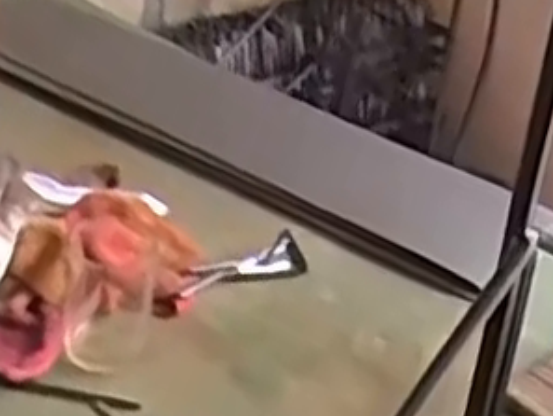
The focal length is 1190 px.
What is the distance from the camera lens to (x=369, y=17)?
64.64 inches

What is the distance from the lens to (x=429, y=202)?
1.121 metres

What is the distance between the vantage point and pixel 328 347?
2.635 ft

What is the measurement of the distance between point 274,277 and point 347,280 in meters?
0.052

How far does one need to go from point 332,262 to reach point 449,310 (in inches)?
3.68

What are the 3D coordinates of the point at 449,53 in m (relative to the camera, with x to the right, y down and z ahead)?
(0.254, -0.227, 1.745)

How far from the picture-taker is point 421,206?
3.694 ft

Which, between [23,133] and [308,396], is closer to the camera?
[308,396]

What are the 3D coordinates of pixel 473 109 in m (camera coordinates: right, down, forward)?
(0.299, -0.150, 1.812)

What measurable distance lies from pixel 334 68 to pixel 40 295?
965 mm

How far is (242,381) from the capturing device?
0.754 meters

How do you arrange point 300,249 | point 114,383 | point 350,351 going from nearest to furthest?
point 114,383, point 350,351, point 300,249

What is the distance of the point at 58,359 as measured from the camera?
2.408 ft

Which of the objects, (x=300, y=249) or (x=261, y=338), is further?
(x=300, y=249)

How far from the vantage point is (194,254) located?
848 millimetres

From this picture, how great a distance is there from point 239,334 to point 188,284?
5.4cm

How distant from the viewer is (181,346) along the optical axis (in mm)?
768

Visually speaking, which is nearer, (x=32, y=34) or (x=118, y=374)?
(x=118, y=374)

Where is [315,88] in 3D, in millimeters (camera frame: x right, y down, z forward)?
(51, -155, 1540)

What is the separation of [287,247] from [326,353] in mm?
122

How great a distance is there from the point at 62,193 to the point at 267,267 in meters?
0.160

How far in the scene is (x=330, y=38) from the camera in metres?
1.635

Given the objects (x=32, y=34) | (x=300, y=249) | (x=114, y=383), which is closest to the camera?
(x=114, y=383)
